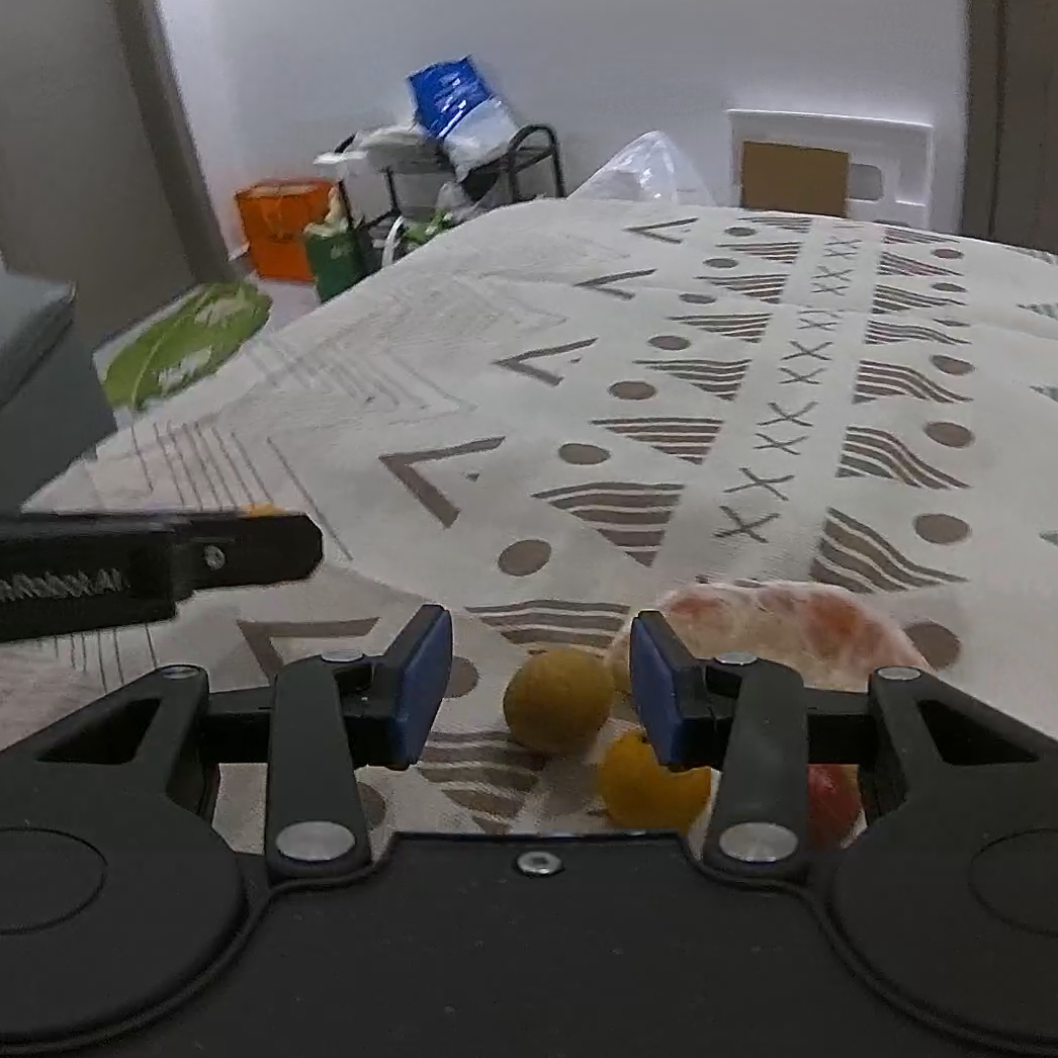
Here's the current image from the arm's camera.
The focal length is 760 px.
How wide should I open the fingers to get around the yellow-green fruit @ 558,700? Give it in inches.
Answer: 1.0 in.
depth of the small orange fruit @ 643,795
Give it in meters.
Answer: 0.150 m.
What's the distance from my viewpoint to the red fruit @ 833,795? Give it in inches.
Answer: 5.0 in.
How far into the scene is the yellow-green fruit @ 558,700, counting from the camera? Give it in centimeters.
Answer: 17.1 cm.
